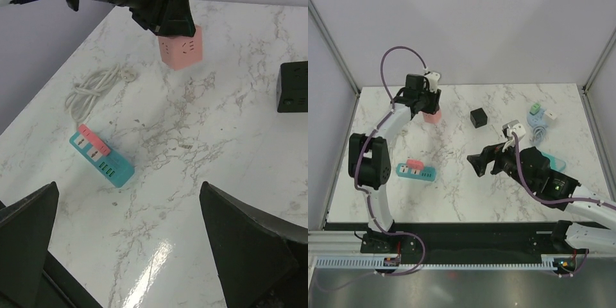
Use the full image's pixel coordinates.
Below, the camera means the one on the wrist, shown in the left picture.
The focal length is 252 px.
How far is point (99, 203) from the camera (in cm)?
47.1
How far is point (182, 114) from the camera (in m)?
0.502
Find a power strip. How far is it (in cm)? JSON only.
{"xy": [101, 156], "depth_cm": 48.4}
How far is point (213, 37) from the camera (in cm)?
57.6
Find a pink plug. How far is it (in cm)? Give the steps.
Pixel: (181, 50)
Opposite edges: (160, 55), (202, 44)
Apparent span = sqrt((202 - 160)**2 + (55 - 44)**2) = 43 px
Real span ~ 7.6 cm
Distance = focal length * real span / apparent span = 252 * 7.6 / 43 = 44.5 cm
